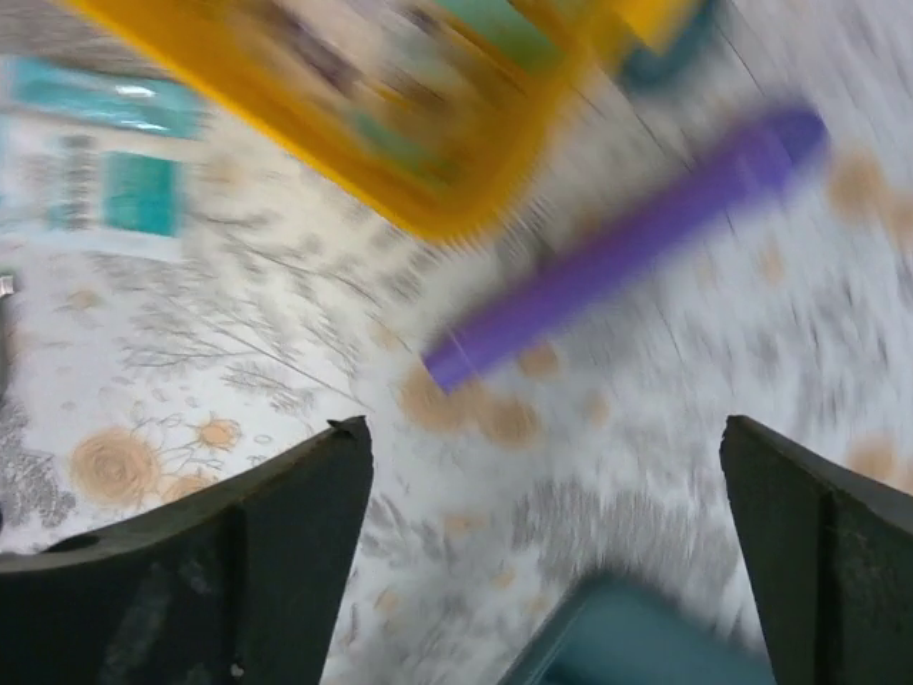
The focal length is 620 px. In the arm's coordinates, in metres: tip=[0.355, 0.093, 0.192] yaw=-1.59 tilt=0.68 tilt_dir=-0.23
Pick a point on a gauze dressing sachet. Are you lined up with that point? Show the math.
Gauze dressing sachet: pixel (74, 156)
Where the gripper would land, going straight down: (494, 319)
Offset right in the picture ≈ -0.191 m
Offset up in the picture ≈ 0.078 m
Picture right, in the arm's axes = (cos(yaw), sin(yaw)) = (cos(-1.59), sin(-1.59)) = (-0.019, -1.000)
Picture up, in the arm's axes = (-sin(yaw), cos(yaw)) = (1.000, -0.019)
Move = offset right · picture right + offset up · picture up = -0.191 · (-0.019, -1.000) + 0.078 · (1.000, -0.019) = (0.082, 0.190) m
Goal = tip + move = (0.355, 0.093) + (0.082, 0.190) = (0.437, 0.283) m
Distance to move = √(0.082² + 0.190²) = 0.207 m
Lined up (within 0.02 m)? 0.207 ≥ 0.02, so no
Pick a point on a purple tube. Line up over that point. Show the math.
Purple tube: pixel (772, 146)
Where the gripper would land, going straight down: (494, 319)
Offset right in the picture ≈ 0.132 m
Offset up in the picture ≈ 0.082 m
Picture right, in the arm's axes = (cos(yaw), sin(yaw)) = (cos(-1.59), sin(-1.59)) = (-0.019, -1.000)
Picture up, in the arm's axes = (-sin(yaw), cos(yaw)) = (1.000, -0.019)
Move = offset right · picture right + offset up · picture up = 0.132 · (-0.019, -1.000) + 0.082 · (1.000, -0.019) = (0.079, -0.134) m
Goal = tip + move = (0.355, 0.093) + (0.079, -0.134) = (0.434, -0.041) m
Distance to move = √(0.079² + (-0.134)²) = 0.156 m
Lined up before the move (within 0.02 m)? 0.156 ≥ 0.02, so no
